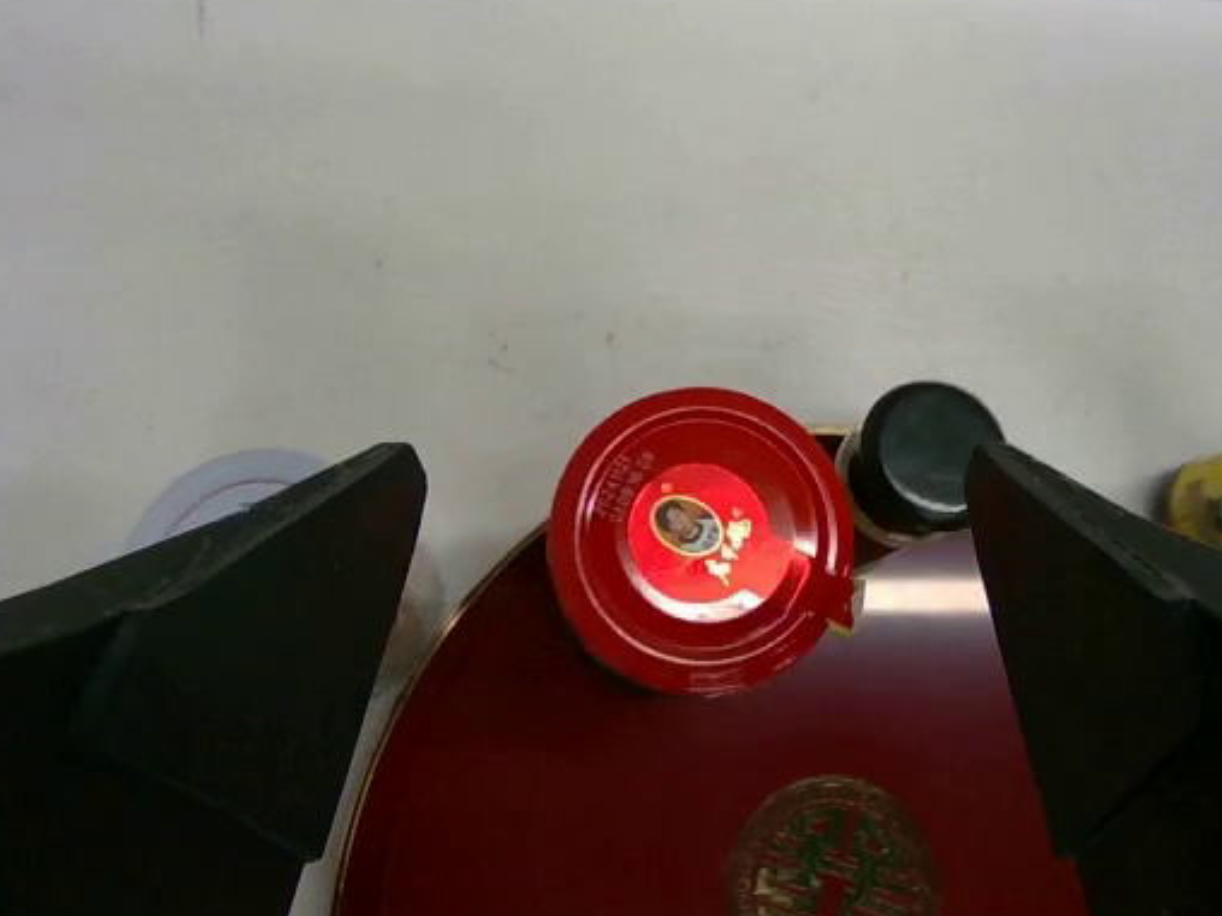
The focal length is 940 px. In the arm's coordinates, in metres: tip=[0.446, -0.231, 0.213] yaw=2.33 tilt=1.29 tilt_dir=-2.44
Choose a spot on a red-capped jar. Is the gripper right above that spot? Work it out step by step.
Red-capped jar: pixel (698, 539)
Spot straight below the gripper: (651, 537)
Gap right in the image ≈ 0.010 m
Gap up in the image ≈ 0.000 m
Image right, in the arm's axes = (cos(yaw), sin(yaw)) = (cos(2.33), sin(2.33)) = (-0.688, 0.725)
Image up, in the arm's axes = (-sin(yaw), cos(yaw)) = (-0.725, -0.688)
Move = gap right × image right + gap up × image up = 0.010 × (-0.688, 0.725) + 0.000 × (-0.725, -0.688) = (-0.007, 0.007) m
New position = tip + move = (0.446, -0.231) + (-0.007, 0.007) = (0.439, -0.224) m
Distance to move = √((-0.007)² + 0.007²) = 0.010 m
Lined up (within 0.02 m)? 0.010 < 0.02, so yes
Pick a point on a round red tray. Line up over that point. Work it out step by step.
Round red tray: pixel (859, 787)
Spot straight below the gripper: (651, 537)
Gap right in the image ≈ 0.089 m
Gap up in the image ≈ -0.053 m
Image right, in the arm's axes = (cos(yaw), sin(yaw)) = (cos(2.33), sin(2.33)) = (-0.688, 0.725)
Image up, in the arm's axes = (-sin(yaw), cos(yaw)) = (-0.725, -0.688)
Move = gap right × image right + gap up × image up = 0.089 × (-0.688, 0.725) + (-0.053) × (-0.725, -0.688) = (-0.023, 0.101) m
New position = tip + move = (0.446, -0.231) + (-0.023, 0.101) = (0.423, -0.130) m
Distance to move = √((-0.023)² + 0.101²) = 0.104 m
Already lined up (within 0.02 m)? 0.104 ≥ 0.02, so no
